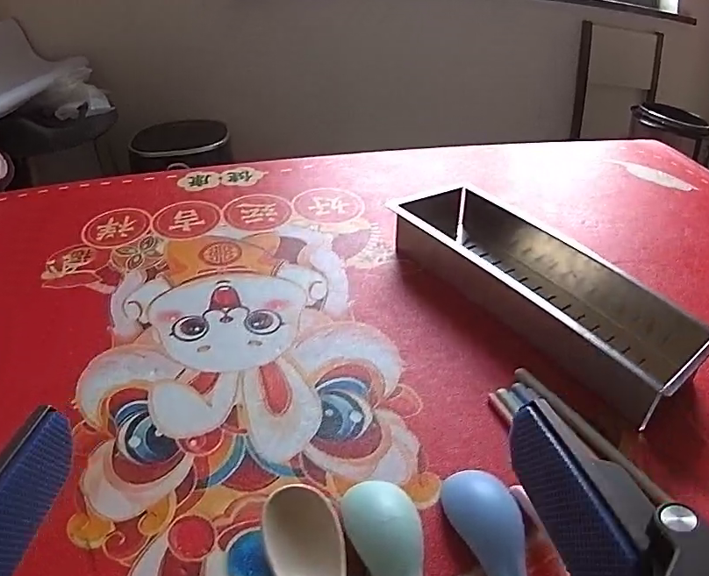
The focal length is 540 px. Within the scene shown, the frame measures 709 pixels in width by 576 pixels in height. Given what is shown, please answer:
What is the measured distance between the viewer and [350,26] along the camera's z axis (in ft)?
4.125

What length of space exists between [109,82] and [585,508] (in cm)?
136.9

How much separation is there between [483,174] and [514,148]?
0.397 ft

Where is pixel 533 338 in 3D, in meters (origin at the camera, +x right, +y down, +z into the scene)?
(0.127, 0.037, 0.369)

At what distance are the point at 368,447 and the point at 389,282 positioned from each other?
0.559ft

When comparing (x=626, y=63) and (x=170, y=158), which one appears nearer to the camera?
(x=170, y=158)

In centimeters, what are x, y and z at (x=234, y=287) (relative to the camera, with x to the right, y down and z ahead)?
(-9.6, 0.0, 42.8)

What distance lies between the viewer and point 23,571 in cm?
20.8

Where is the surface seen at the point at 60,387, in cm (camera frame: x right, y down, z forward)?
(-19.4, 7.0, 32.0)

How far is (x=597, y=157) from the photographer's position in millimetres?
711

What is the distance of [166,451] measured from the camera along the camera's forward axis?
287mm

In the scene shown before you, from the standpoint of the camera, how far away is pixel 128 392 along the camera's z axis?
0.323m

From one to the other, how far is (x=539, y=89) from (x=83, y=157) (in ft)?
4.229

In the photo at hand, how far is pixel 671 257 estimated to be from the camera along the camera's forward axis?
0.485 m

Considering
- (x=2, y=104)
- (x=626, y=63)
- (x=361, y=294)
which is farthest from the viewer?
(x=626, y=63)

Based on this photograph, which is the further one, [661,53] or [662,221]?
[661,53]

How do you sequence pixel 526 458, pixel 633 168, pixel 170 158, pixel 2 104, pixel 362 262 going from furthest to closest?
pixel 170 158
pixel 2 104
pixel 633 168
pixel 362 262
pixel 526 458

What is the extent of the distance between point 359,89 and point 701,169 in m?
0.907

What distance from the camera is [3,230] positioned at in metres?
0.499

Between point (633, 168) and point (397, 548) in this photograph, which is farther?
point (633, 168)

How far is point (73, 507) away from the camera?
24.7 cm

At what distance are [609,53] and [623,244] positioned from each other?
4.309ft

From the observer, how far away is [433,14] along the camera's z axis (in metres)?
1.291
